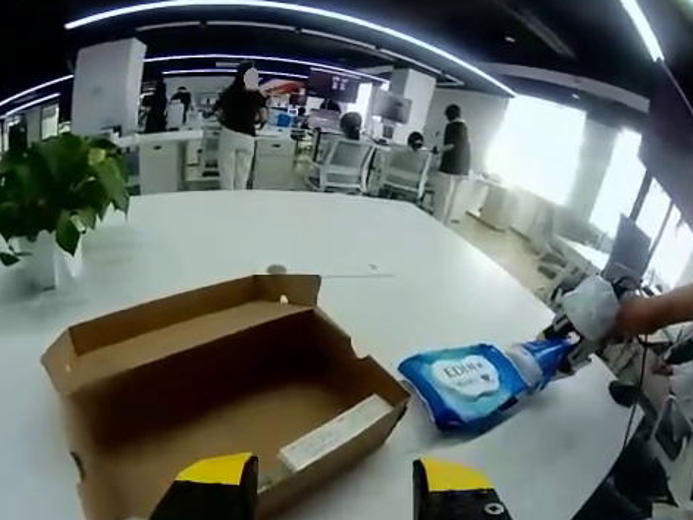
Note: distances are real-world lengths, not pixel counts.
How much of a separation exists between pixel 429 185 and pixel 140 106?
4.932 m

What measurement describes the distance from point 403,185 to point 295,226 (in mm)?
2660

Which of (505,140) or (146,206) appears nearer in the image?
(146,206)

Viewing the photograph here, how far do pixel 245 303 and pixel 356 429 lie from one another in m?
0.277

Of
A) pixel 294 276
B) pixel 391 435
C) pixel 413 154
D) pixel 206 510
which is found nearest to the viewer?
pixel 206 510

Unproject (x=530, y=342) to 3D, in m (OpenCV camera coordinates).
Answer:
(0.296, 0.119, 0.418)

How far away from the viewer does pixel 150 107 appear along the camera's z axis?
3804 mm

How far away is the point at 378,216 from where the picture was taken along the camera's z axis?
1.020 metres

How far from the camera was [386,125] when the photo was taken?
139.05 inches

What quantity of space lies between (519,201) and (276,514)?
4857 millimetres

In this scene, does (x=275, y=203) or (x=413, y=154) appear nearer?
(x=275, y=203)

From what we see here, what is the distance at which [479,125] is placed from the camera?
4.736m

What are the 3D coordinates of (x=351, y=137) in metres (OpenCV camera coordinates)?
(0.051, -1.091, 2.590)

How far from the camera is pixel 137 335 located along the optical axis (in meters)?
0.337

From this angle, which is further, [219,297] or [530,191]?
[530,191]

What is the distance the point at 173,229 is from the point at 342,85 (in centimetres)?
297.8

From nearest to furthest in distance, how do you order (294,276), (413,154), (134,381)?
(134,381) < (294,276) < (413,154)

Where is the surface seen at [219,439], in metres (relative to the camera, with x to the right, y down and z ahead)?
(-0.131, 0.179, 0.257)

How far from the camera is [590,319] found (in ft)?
0.984

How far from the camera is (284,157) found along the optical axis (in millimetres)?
2962

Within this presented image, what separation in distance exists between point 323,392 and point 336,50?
6364 mm

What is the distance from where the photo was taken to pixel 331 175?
2792 millimetres

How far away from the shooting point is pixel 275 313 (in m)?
0.348
